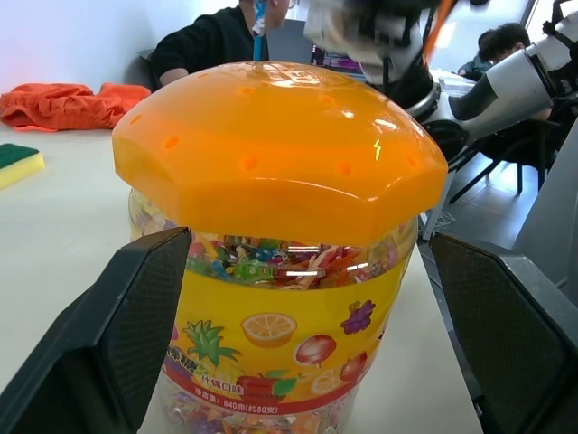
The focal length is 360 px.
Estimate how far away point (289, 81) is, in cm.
12.7
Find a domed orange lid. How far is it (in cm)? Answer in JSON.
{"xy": [280, 151], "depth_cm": 9.8}
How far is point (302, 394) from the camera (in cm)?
14.0
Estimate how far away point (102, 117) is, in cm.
66.0
